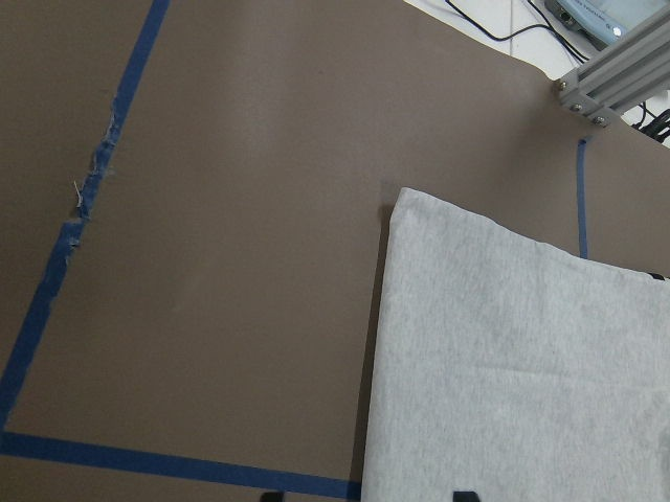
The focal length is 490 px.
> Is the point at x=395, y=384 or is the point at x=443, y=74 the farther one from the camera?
The point at x=443, y=74
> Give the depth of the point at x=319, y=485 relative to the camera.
11.2 inches
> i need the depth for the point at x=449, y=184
15.6 inches
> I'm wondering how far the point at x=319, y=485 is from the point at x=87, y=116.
10.1 inches
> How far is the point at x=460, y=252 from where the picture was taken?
14.7 inches
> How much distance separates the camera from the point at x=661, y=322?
18.0 inches
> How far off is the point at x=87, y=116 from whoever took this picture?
11.3 inches
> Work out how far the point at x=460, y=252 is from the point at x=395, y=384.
4.6 inches
